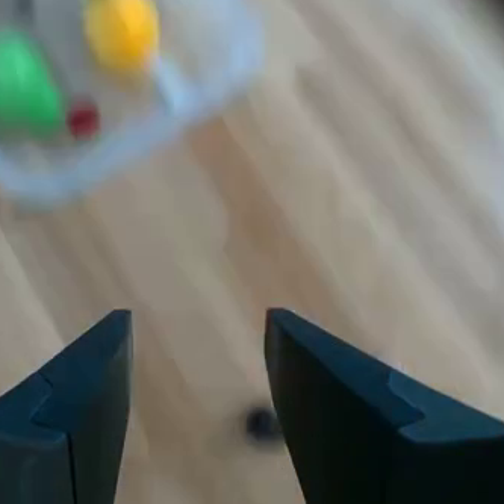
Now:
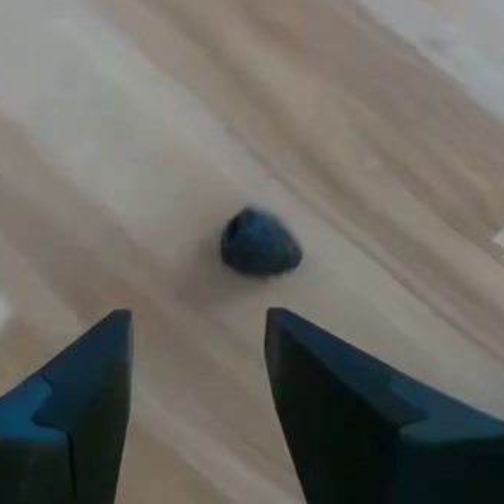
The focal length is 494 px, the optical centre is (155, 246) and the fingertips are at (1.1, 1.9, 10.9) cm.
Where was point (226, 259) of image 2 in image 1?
[248, 429]
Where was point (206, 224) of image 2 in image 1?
[240, 405]
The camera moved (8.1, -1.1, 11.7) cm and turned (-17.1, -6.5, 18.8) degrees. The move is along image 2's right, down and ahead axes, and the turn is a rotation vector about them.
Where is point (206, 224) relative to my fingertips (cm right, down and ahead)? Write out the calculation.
Same point in image 1: (240, 405)
Lens distortion: small
Corrected for the turn = (240, 405) rotated by (17.1, 6.5, -18.8) degrees = (317, 213)
Parallax in x = 317 − 206 = 111 px
Pixels from centre = 317 − 155 = 162 px
Depth = (focal length × move right − pixels from centre × move ahead) / parallax = (494 × 8.1 − 162 × 11.7) / 111 = (4001.4 − 1895.4) / 111 = 2106 / 111 = 19.0 cm
Right of the camera = (x − centre x) × depth / focal length = (206 − 155) × 19.0 / 494 = 2.0 cm
Down from the camera = (y − centre y) × depth / focal length = (224 − 246) × 19.0 / 494 = -0.8 cm
From the fingertips = (right, down, depth) − fingertips = (2.0, -0.8, 19.0) − (1.1, 1.9, 10.9) = (0.9, -2.7, 8.1) cm
Between the fingers? no
